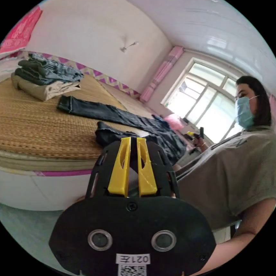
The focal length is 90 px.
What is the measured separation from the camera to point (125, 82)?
9.420 feet

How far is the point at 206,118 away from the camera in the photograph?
2295mm

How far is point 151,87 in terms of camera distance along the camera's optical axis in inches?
121.70

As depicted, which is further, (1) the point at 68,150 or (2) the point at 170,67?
(2) the point at 170,67

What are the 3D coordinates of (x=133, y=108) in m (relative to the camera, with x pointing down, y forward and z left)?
(-0.449, 1.339, 0.069)

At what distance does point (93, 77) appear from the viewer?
2.116 meters

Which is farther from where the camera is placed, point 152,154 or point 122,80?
point 122,80

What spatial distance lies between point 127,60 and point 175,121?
243.5 centimetres

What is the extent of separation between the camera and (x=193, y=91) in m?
2.544

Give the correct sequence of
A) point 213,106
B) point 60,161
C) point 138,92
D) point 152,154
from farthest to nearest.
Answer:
point 138,92, point 213,106, point 60,161, point 152,154

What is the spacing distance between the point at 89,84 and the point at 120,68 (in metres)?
1.962

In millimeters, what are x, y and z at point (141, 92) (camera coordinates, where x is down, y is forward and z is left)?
(-1895, 3507, -166)

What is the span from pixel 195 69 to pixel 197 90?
89.3 centimetres

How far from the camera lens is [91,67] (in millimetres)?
1911

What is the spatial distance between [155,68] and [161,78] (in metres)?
0.546

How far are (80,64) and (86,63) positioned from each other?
0.491ft

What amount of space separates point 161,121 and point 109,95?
97.8cm

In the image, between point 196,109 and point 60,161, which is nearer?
point 60,161

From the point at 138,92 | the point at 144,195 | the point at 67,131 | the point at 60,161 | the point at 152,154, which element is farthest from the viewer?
the point at 138,92

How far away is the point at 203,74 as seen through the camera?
87.45 inches

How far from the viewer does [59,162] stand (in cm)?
17.3

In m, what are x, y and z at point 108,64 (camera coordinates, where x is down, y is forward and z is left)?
(-2.197, 2.096, 0.883)

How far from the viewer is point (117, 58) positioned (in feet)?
6.814
